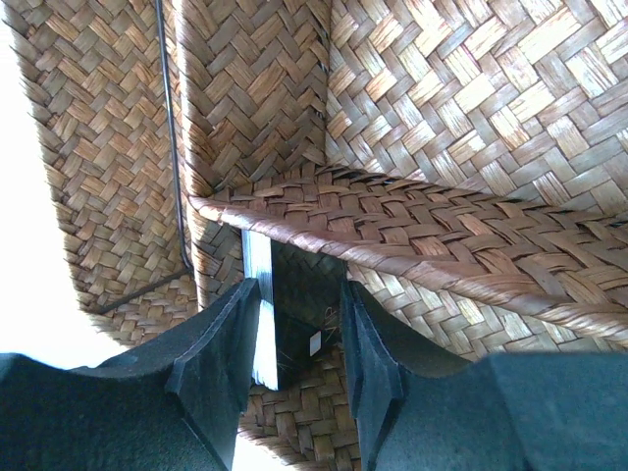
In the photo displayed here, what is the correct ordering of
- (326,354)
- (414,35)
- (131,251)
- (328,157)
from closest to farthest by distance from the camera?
1. (414,35)
2. (328,157)
3. (326,354)
4. (131,251)

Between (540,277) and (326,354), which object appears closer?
(540,277)

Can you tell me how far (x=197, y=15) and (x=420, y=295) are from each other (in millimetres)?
138

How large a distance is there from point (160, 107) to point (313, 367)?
0.171m

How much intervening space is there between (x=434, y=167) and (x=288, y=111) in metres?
0.062

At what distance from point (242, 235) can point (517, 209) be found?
97 mm

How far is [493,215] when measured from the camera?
12.2 cm

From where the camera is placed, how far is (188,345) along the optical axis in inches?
3.25

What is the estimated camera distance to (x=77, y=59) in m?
0.180

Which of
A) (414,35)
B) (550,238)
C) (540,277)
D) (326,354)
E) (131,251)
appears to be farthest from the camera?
(131,251)

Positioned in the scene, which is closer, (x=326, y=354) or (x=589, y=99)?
(x=589, y=99)

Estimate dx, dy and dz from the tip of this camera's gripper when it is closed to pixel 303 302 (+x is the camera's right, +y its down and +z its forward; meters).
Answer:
(0.001, 0.010, 0.026)

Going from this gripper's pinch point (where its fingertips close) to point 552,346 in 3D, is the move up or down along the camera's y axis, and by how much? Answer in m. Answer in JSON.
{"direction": "down", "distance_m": 0.023}

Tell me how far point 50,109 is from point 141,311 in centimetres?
11.6

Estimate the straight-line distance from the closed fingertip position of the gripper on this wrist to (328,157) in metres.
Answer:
0.066

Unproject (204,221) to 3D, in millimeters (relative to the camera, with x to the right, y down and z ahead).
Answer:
(-37, -6, 127)

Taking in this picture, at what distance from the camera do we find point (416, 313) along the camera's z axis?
0.181 meters

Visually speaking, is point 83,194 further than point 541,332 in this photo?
Yes

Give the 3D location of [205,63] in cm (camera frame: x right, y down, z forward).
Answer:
(-3.3, -5.3, 11.4)

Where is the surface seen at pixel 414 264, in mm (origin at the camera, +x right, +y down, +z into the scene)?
(22, 6, 88)

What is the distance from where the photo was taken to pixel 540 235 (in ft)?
0.357

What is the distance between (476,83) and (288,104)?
7.0 centimetres

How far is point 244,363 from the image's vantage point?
0.382 ft

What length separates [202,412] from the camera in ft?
0.249

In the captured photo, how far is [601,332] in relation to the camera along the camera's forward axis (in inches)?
2.76

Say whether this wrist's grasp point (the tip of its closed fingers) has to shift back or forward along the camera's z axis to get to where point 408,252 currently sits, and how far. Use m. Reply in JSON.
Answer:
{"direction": "back", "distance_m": 0.054}

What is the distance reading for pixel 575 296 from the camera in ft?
0.256
